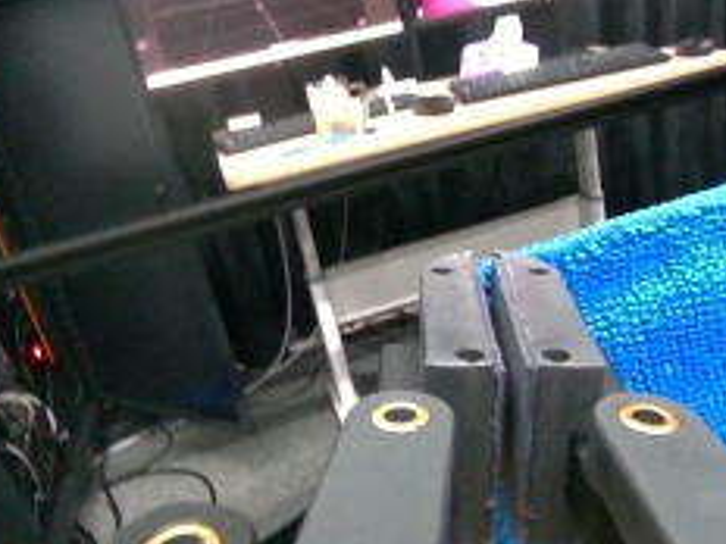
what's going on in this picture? a dark gripper with its two fingers nearly closed is in front of a bright blue cloth, with a cluttered desk, screens and some cables in the background.
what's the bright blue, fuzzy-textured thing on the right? a towel or cloth
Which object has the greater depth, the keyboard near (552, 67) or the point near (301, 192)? the keyboard
